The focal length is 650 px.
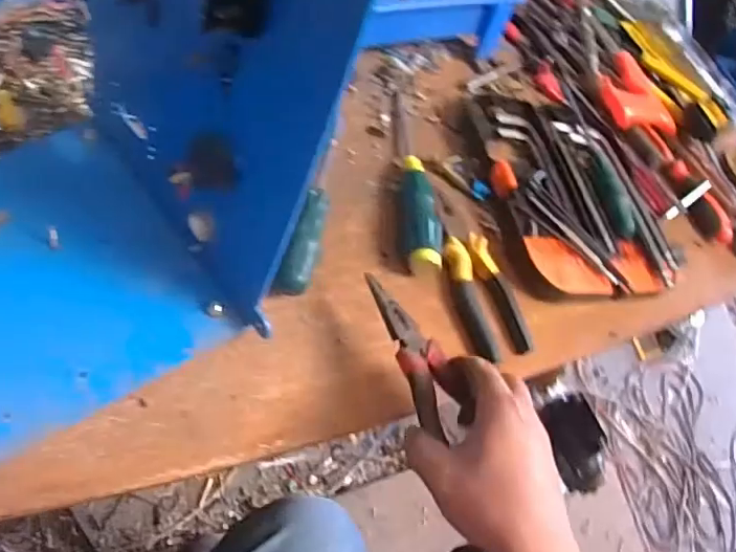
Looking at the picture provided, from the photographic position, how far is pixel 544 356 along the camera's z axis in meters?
0.505

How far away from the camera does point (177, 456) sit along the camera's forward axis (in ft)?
1.241

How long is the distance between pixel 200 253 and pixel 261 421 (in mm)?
121

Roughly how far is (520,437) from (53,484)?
0.278 metres

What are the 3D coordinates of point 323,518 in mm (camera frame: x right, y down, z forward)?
(-35, 237, 607)

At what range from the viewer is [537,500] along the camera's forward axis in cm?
32.4

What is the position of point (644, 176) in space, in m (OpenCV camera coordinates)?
(0.310, -0.110, 0.652)

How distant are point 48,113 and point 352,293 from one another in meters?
0.283

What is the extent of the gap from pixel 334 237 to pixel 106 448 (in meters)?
0.234

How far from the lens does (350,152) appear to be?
0.546 metres

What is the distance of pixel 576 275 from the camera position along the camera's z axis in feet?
1.759

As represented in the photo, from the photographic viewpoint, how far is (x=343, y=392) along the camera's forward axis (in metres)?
0.439

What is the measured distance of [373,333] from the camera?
0.467 m

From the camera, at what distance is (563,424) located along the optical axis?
1225 mm

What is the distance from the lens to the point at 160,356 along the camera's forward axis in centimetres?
39.6

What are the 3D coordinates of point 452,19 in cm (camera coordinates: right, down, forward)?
(9.9, -25.0, 60.5)

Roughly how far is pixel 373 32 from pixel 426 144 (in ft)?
0.392
